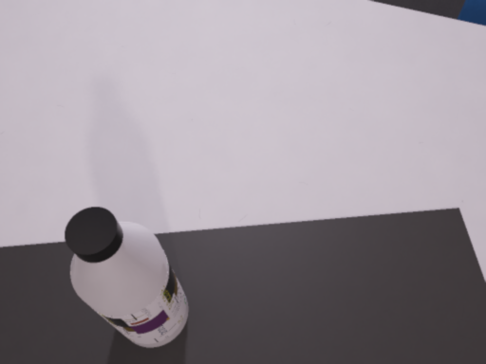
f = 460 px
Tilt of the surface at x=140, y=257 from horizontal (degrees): 63 deg
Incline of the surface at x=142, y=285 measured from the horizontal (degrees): 63 deg
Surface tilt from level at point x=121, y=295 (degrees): 63 deg
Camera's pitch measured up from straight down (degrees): 30 deg
